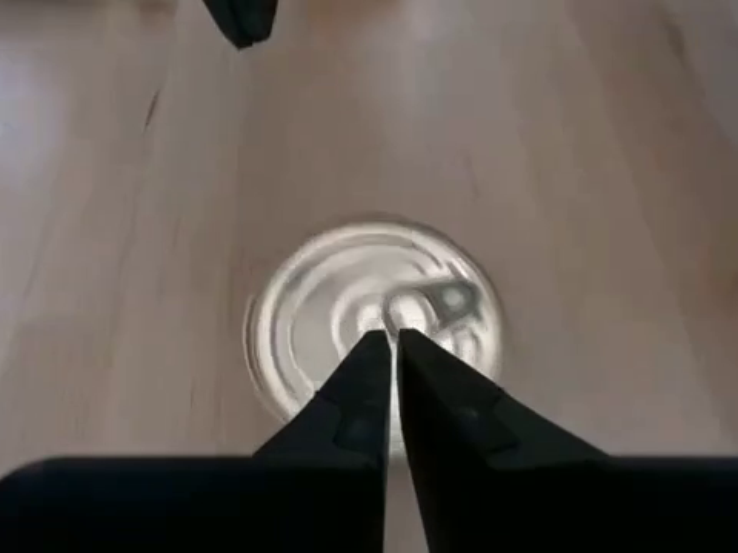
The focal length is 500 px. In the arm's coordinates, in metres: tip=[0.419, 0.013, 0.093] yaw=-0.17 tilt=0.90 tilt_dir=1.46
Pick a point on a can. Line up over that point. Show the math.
Can: pixel (377, 275)
Spot straight below the gripper: (385, 449)
Gap right in the picture: about 0.000 m
Gap up in the picture: about 0.073 m
Picture right, in the arm's axes = (cos(yaw), sin(yaw)) = (cos(-0.17), sin(-0.17)) = (0.986, -0.169)
Picture up, in the arm's axes = (-sin(yaw), cos(yaw)) = (0.169, 0.986)
Move = gap right * picture right + gap up * picture up = 0.000 * (0.986, -0.169) + 0.073 * (0.169, 0.986) = (0.012, 0.072) m
New position = tip + move = (0.419, 0.013) + (0.012, 0.072) = (0.431, 0.085) m
Distance to move = sqrt(0.012^2 + 0.072^2) = 0.073 m
Already lined up (within 0.02 m)? 0.073 >= 0.02, so no
